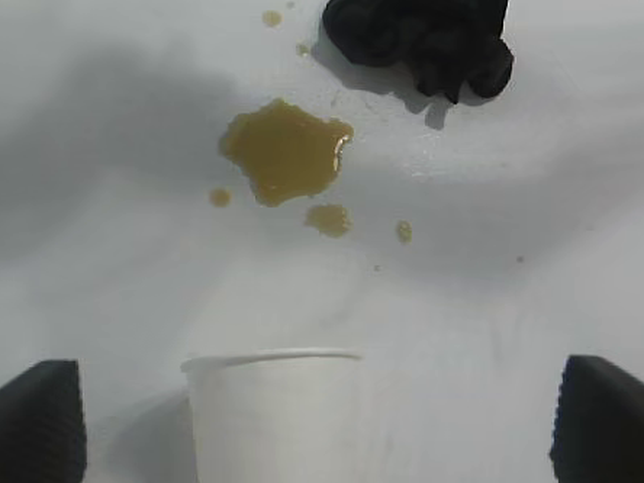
Question: In this image, is the point at (244, 58) over 9 in away from the camera? Return a boolean.
Answer: true

Question: At what distance from the camera does the point at (461, 190) appear? Answer in a sentence.
Answer: Along the camera's viewing axis, the point at (461, 190) is 14.3 in out.

Question: So how far away from us is the point at (116, 328) in this picture? Answer in a sentence.
Answer: The point at (116, 328) has a depth from the camera of 12.3 in.

Question: Range to the point at (456, 109)? Answer in a sentence.
Answer: In this image, the depth of the point at (456, 109) is roughly 15.1 in.

